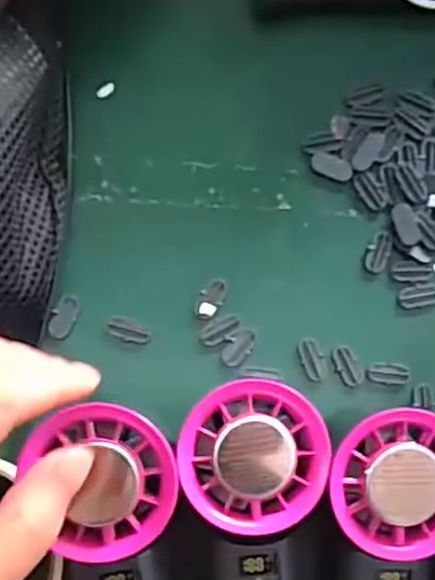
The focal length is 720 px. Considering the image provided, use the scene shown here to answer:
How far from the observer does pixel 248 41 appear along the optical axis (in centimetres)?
35.4

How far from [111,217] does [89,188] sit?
16 millimetres

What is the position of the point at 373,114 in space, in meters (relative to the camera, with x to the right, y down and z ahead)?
(0.073, -0.080, 0.346)

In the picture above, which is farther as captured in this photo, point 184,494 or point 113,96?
point 113,96

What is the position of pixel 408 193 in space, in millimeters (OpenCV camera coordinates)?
(89, -43, 338)

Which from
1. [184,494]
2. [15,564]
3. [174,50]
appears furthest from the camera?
[174,50]

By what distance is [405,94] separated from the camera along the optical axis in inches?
13.81

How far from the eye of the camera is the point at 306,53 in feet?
1.16

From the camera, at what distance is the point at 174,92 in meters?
0.35

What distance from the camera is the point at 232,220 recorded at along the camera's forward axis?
334 millimetres

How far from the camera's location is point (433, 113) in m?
0.35

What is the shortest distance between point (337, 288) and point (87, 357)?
4.59 inches

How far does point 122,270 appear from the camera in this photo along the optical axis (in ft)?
1.07

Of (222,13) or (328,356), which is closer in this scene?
(328,356)

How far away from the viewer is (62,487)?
19.5cm

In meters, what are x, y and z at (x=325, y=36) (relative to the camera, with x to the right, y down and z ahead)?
(0.052, -0.117, 0.355)

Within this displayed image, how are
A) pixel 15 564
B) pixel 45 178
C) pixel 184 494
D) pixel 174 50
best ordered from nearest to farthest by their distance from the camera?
pixel 15 564 → pixel 184 494 → pixel 45 178 → pixel 174 50

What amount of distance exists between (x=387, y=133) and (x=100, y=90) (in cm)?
13.2

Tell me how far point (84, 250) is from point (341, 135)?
0.13m

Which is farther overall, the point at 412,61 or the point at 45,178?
the point at 412,61

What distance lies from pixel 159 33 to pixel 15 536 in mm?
248

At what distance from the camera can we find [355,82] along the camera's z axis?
1.150 feet

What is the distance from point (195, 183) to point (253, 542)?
163 millimetres
